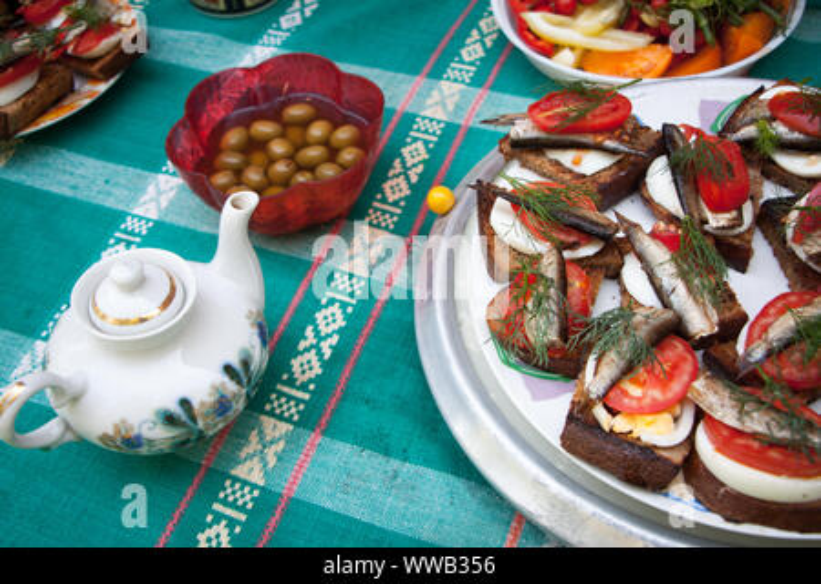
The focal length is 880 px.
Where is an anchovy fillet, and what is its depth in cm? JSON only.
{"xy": [557, 139], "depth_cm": 50.5}
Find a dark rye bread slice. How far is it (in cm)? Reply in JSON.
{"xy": [604, 177], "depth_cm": 50.0}
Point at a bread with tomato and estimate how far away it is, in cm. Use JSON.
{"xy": [635, 402], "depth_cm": 40.8}
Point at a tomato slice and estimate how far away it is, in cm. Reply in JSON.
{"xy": [573, 103], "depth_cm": 51.0}
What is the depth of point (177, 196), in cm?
56.6
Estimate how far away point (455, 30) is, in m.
0.645
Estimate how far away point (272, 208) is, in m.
0.495
